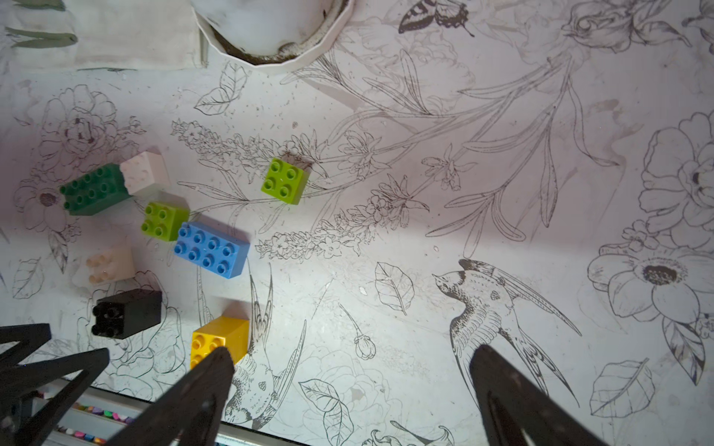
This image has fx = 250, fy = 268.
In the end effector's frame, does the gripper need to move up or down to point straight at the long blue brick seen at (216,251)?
It's down in the gripper's frame.

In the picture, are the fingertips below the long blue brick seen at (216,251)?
Yes.

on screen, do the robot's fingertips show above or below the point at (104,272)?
In the picture, the robot's fingertips are below the point at (104,272).

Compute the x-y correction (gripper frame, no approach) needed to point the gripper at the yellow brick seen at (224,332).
Move 11.4 cm left and 9.7 cm down.

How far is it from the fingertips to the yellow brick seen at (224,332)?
Distance is 17.7 cm.

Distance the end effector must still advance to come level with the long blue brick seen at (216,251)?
13.6 cm from the fingertips.

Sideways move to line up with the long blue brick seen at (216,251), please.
Close to 12.8 cm left.

